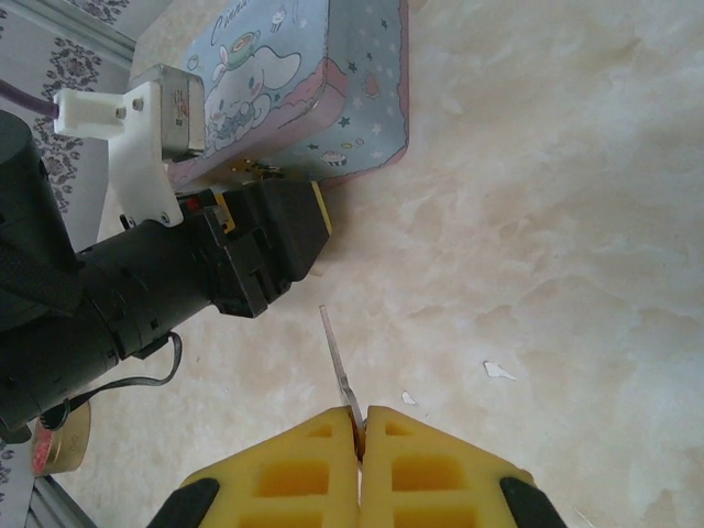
- How far away does point (x=173, y=497) sit from the point where this was shot?
1. 6 centimeters
2. 11 centimeters
3. 19 centimeters
- 1
- What distance separates point (x=439, y=386) from the camera?
1. 39 centimeters
2. 13 centimeters
3. 22 centimeters
- 3
- Please report the distance between the lens and point (x=546, y=245).
1. 20 centimeters
2. 37 centimeters
- 1
- At what distance from the camera does point (x=694, y=287) appear?
1. 59 centimeters
2. 30 centimeters
3. 16 centimeters
4. 8 centimeters
- 3
